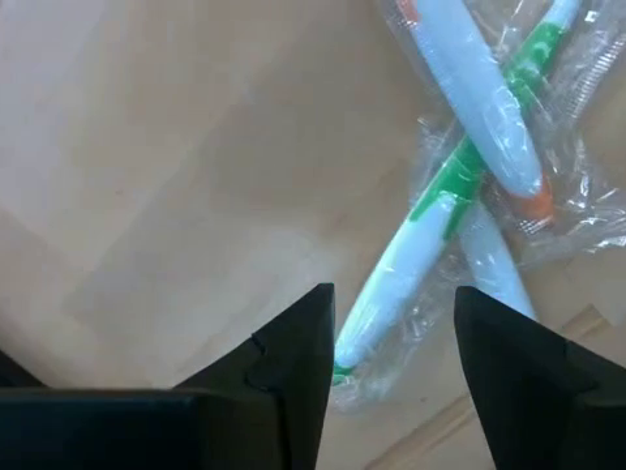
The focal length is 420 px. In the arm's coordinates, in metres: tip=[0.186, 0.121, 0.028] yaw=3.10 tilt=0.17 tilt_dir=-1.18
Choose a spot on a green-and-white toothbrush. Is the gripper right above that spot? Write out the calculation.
Green-and-white toothbrush: at (423, 234)
Where the gripper would land: (396, 293)
Gap right in the picture ≈ 0.007 m
Gap up in the picture ≈ 0.018 m
Picture right, in the arm's axes = (cos(yaw), sin(yaw)) = (cos(3.10), sin(3.10)) = (-0.999, 0.042)
Picture up, in the arm's axes = (-sin(yaw), cos(yaw)) = (-0.042, -0.999)
Move = gap right * picture right + gap up * picture up = 0.007 * (-0.999, 0.042) + 0.018 * (-0.042, -0.999) = (-0.008, -0.018) m
Target = tip + move = (0.186, 0.121) + (-0.008, -0.018) = (0.178, 0.103) m
Distance to move = sqrt((-0.008)^2 + (-0.018)^2) = 0.01970 m
Lined up (within 0.02 m)? 0.01970 < 0.02, so yes
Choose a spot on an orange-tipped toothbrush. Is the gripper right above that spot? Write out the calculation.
Orange-tipped toothbrush: at (485, 111)
Where the gripper would land: (396, 293)
Gap right in the picture ≈ 0.022 m
Gap up in the picture ≈ 0.051 m
Picture right, in the arm's axes = (cos(yaw), sin(yaw)) = (cos(3.10), sin(3.10)) = (-0.999, 0.042)
Picture up, in the arm's axes = (-sin(yaw), cos(yaw)) = (-0.042, -0.999)
Move = gap right * picture right + gap up * picture up = 0.022 * (-0.999, 0.042) + 0.051 * (-0.042, -0.999) = (-0.024, -0.050) m
Target = tip + move = (0.186, 0.121) + (-0.024, -0.050) = (0.162, 0.071) m
Distance to move = sqrt((-0.024)^2 + (-0.050)^2) = 0.055 m
Lined up (within 0.02 m)? 0.055 >= 0.02, so no
